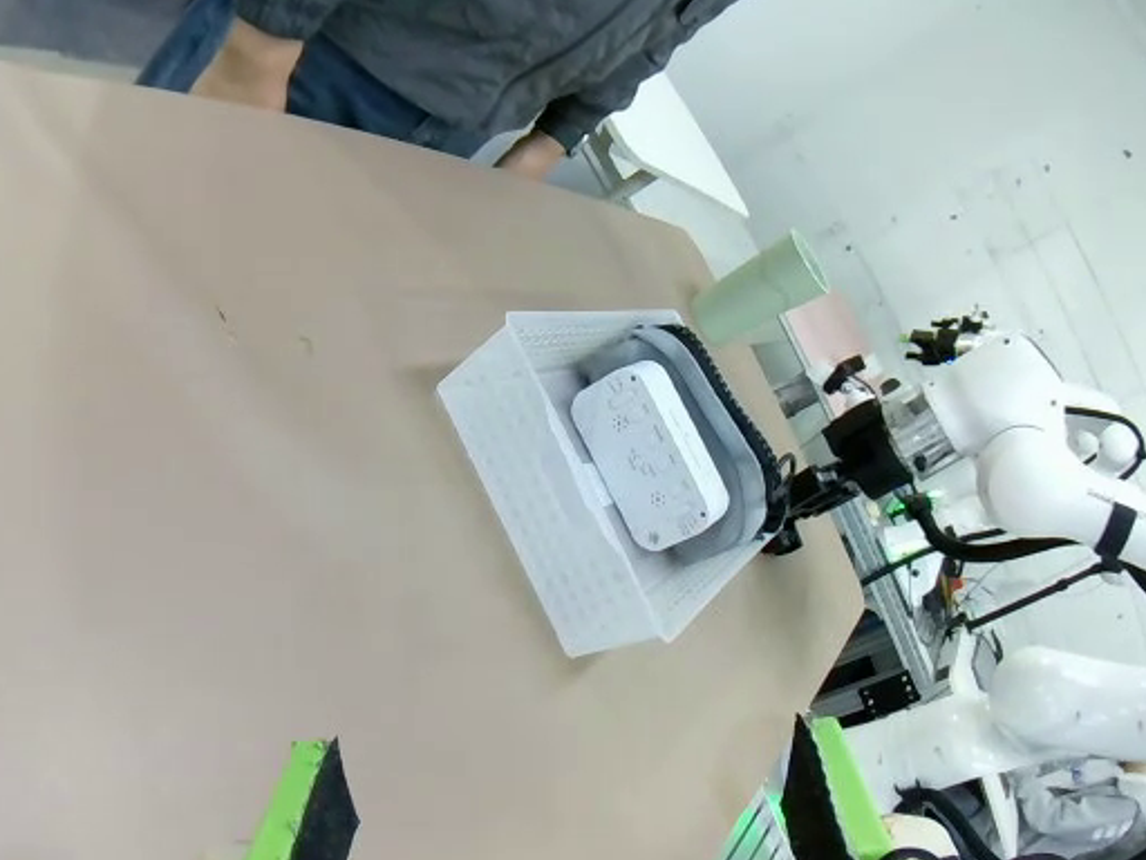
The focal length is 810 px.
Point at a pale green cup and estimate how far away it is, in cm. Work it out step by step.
Position in the image: (764, 290)
Edge pixels: (737, 266), (775, 322)
Size in pixels = sqrt((775 - 737)^2 + (322 - 266)^2) = 68 px
Real size ≈ 8.2 cm
Depth = focal length * real size / size in pixels = 810 * 8.2 / 68 = 97.7 cm
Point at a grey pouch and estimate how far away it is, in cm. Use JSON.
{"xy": [728, 520], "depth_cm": 62.3}
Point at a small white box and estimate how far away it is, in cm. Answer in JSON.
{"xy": [652, 457], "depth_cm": 59.2}
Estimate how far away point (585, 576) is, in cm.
47.5
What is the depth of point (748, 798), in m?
0.600
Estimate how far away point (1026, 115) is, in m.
2.110
